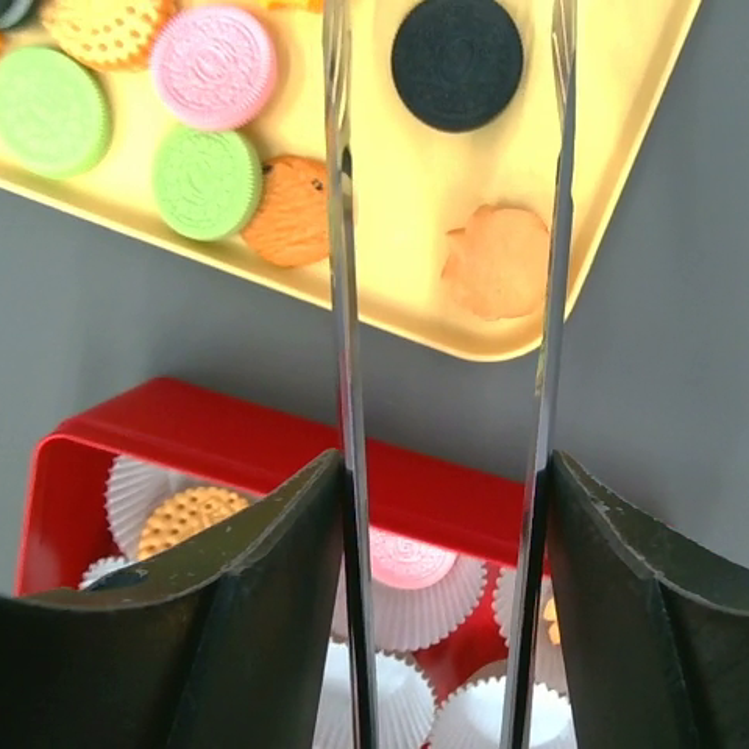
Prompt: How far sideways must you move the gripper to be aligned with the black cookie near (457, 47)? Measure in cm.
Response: Right 0.3 centimetres.

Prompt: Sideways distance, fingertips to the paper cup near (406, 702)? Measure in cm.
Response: Left 1.9 centimetres.

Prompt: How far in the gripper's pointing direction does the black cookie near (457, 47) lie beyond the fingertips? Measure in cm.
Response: Approx. 13.7 centimetres.

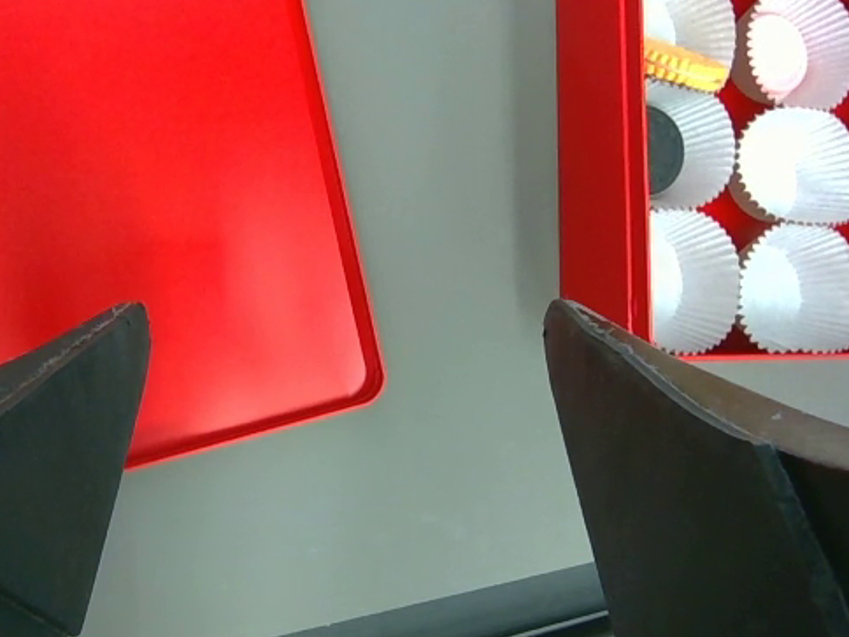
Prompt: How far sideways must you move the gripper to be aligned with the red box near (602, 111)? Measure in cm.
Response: Right 11.8 centimetres.

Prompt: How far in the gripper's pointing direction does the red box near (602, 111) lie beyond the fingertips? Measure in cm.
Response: Approx. 16.5 centimetres.

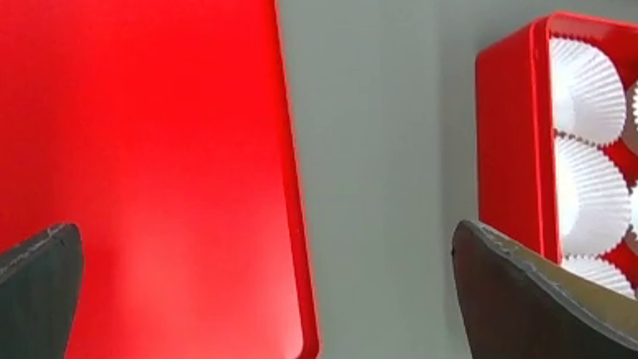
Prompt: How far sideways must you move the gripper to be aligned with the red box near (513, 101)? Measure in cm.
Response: Right 13.9 centimetres.

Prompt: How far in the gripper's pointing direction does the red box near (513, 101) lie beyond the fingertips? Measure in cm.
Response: Approx. 17.6 centimetres.

